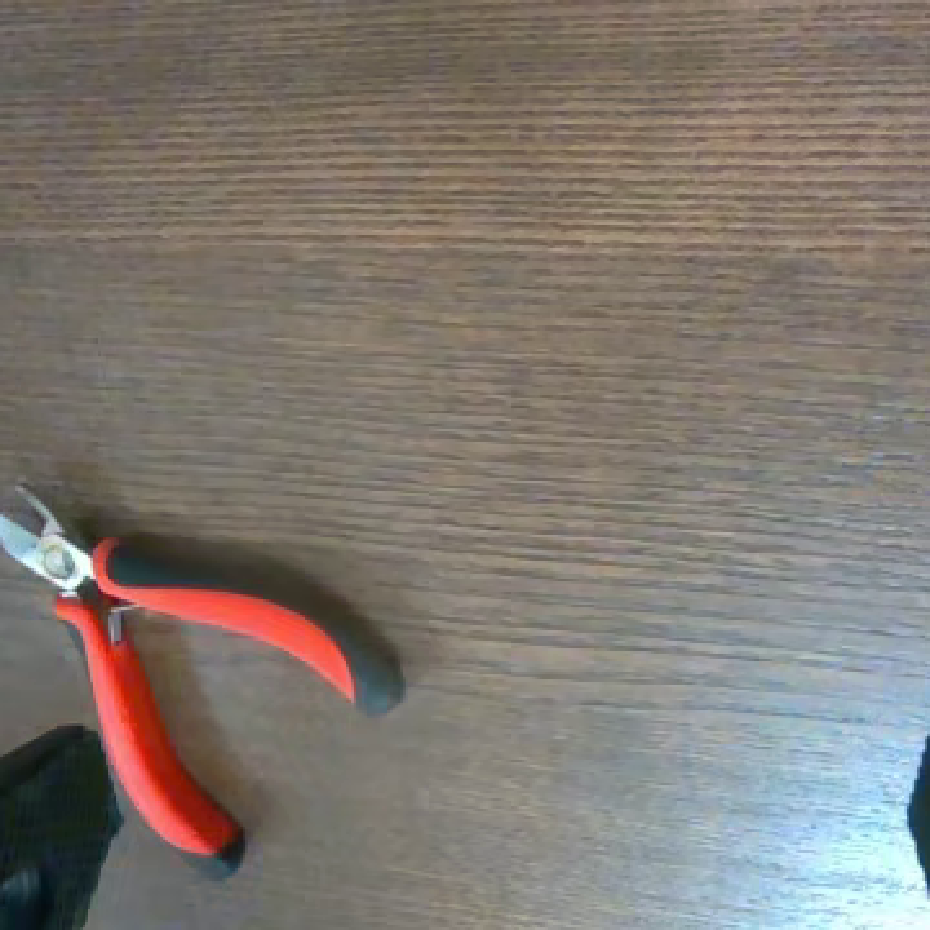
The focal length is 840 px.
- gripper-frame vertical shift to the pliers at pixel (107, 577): Down by 3.9 cm
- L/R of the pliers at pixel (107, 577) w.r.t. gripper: Left
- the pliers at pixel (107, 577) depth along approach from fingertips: 10.1 cm
